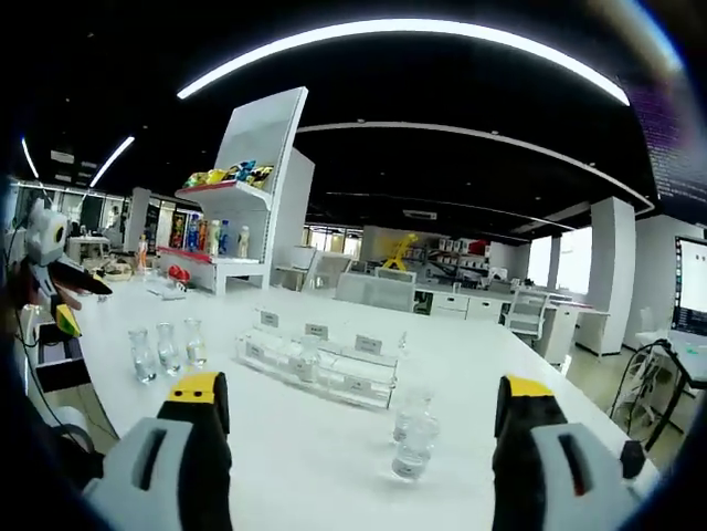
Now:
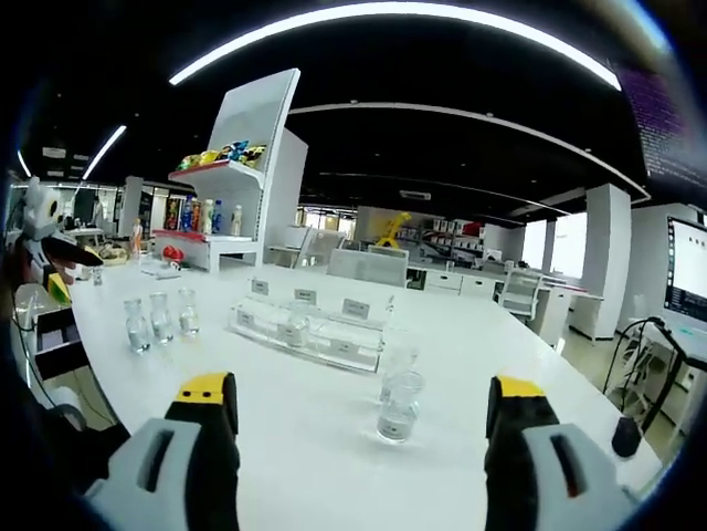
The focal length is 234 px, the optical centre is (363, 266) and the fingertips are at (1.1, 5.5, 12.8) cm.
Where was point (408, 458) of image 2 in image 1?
[421, 494]
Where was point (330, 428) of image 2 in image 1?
[345, 467]
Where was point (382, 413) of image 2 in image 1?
[398, 454]
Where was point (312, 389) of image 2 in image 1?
[325, 427]
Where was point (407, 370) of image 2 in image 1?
[421, 411]
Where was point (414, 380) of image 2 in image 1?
[430, 424]
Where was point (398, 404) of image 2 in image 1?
[413, 445]
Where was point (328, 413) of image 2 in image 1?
[342, 452]
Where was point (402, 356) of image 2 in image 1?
[416, 397]
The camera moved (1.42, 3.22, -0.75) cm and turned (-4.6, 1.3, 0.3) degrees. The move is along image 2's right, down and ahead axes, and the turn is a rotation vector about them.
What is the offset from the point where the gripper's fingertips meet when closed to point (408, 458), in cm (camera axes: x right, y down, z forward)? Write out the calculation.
In image 1: (421, 494)
Lens distortion: too large to triangulate
Depth by eye ~ 19.4 cm
Right of the camera ~ 5.1 cm
Down from the camera ~ 21.7 cm
From the fingertips = (right, down, depth) - fingertips = (5.1, 21.7, 19.4) - (1.1, 5.5, 12.8) = (4.0, 16.2, 6.6) cm
If I closed now, would that point be between the fingertips? no
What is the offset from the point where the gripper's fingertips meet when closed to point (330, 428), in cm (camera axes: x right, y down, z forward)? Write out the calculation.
In image 1: (345, 467)
Lens distortion: too large to triangulate
Depth by eye ~ 23.7 cm
Right of the camera ~ -4.0 cm
Down from the camera ~ 20.1 cm
From the fingertips = (right, down, depth) - fingertips = (-4.0, 20.1, 23.7) - (1.1, 5.5, 12.8) = (-5.1, 14.6, 10.9) cm
If I closed now, would that point be between the fingertips? no
